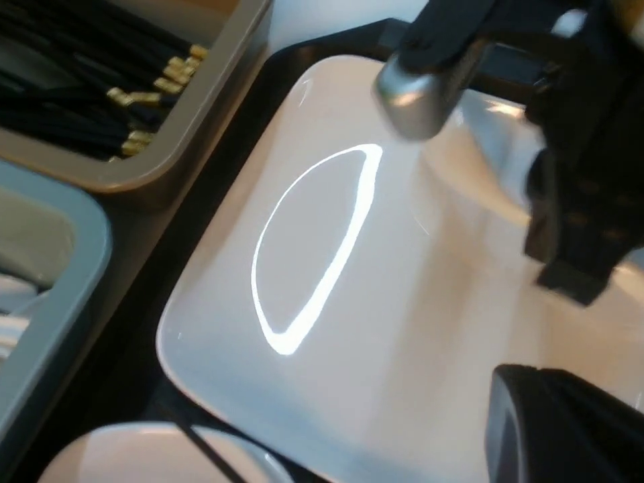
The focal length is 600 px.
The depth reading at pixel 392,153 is 14 in.
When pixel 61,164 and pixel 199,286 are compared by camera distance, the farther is pixel 199,286.
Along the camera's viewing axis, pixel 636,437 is 4 in out.
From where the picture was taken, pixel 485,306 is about 13 in away.
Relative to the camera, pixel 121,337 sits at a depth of 12 in.
